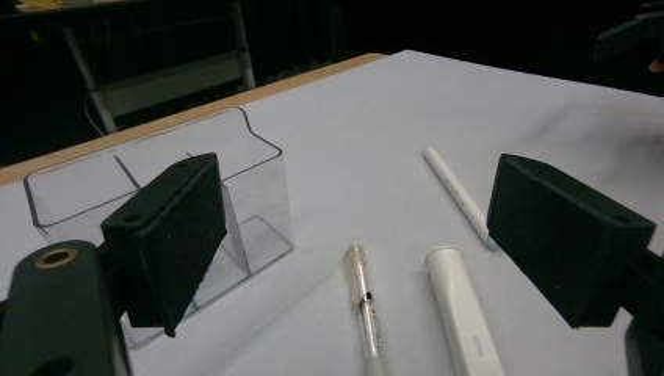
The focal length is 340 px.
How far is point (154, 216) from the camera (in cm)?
6.9
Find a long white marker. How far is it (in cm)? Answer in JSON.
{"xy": [476, 357], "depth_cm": 17.1}
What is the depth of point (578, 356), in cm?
18.8
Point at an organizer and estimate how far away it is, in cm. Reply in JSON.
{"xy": [82, 188], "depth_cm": 19.9}
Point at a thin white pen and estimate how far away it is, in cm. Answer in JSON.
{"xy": [473, 213], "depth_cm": 27.6}
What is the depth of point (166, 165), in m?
0.23
